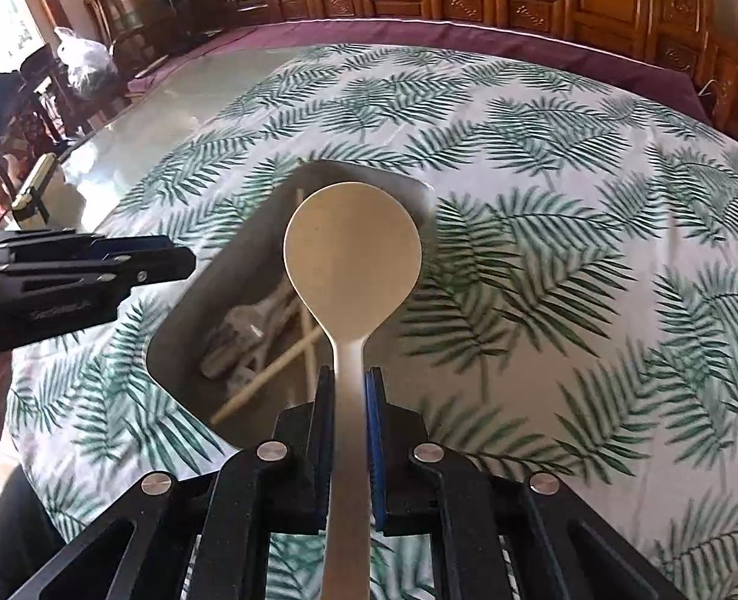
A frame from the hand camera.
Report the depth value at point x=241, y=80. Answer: 567 mm.
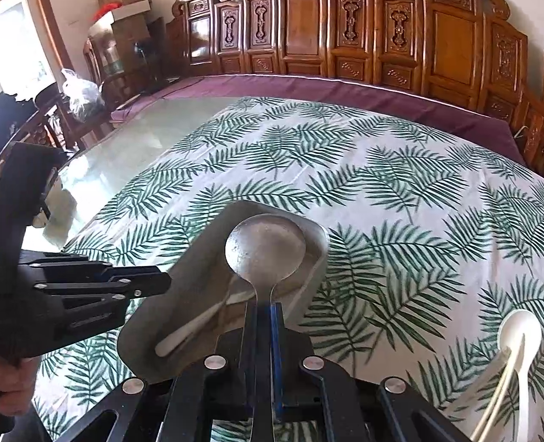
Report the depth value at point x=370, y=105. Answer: 818 mm.
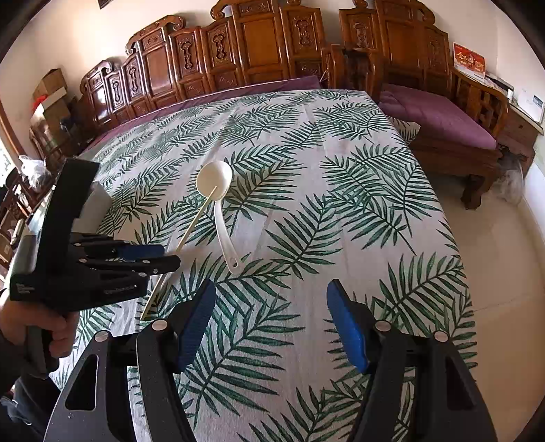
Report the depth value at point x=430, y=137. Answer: 552 mm.
